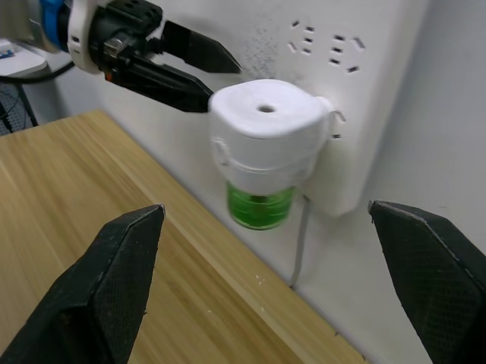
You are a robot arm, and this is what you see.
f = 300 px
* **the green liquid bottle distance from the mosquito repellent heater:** 5.4 centimetres.
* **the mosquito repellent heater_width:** 6.8 centimetres.
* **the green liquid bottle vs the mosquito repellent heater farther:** The green liquid bottle.
